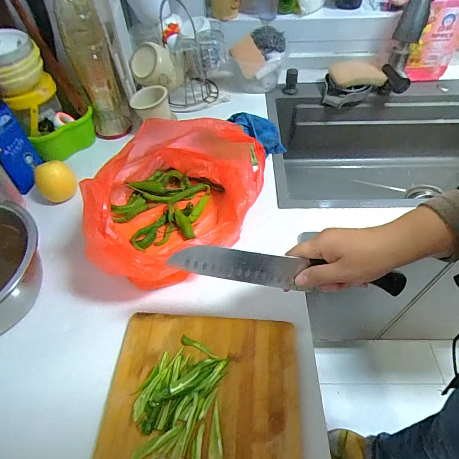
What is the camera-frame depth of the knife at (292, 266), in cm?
36.6
